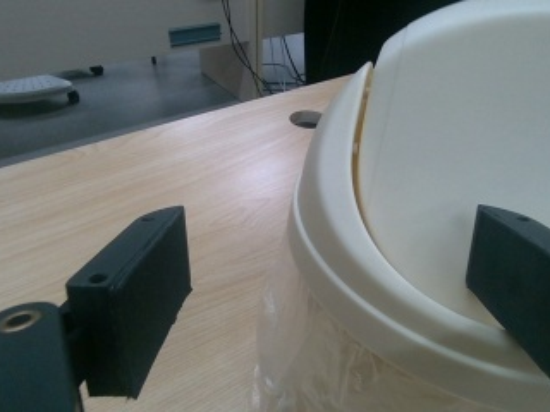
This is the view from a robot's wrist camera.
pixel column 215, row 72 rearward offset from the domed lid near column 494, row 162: 1884 millimeters
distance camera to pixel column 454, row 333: 87 millimeters
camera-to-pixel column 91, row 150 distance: 402 millimeters
